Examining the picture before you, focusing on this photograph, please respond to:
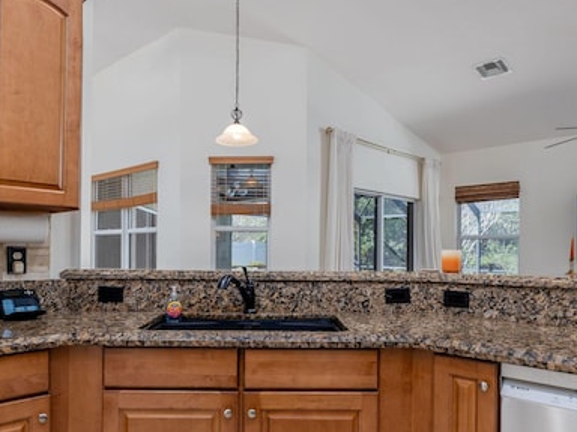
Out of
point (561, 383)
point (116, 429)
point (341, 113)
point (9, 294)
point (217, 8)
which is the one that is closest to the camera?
point (561, 383)

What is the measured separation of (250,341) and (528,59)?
3.85 meters

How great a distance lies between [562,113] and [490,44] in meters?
1.73

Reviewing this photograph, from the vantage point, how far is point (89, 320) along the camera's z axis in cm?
171

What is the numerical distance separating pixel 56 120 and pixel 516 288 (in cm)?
188

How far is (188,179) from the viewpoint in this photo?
13.5 ft

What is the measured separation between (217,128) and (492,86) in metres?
2.74

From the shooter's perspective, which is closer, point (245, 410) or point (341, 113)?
point (245, 410)

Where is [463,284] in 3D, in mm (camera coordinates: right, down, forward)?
(731, 291, 1886)

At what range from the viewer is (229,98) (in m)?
4.24

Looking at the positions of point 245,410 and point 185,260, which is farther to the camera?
point 185,260

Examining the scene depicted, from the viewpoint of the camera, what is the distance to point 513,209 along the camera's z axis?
19.3 feet

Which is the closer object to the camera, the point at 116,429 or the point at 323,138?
the point at 116,429

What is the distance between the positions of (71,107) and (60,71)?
135 mm

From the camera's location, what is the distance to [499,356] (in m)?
1.27

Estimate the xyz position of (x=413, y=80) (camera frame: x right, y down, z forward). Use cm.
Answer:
(124, -133, 461)

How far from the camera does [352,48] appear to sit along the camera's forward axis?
417 cm

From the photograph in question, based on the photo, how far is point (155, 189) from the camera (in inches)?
172

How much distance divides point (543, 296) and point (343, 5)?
2.66 metres

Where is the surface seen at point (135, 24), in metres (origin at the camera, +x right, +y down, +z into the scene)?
(-1.43, -1.77, 4.30)

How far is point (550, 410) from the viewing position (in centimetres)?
120

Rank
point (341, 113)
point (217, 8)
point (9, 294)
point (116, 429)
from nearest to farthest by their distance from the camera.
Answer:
1. point (116, 429)
2. point (9, 294)
3. point (217, 8)
4. point (341, 113)

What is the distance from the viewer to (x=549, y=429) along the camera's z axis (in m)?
1.20
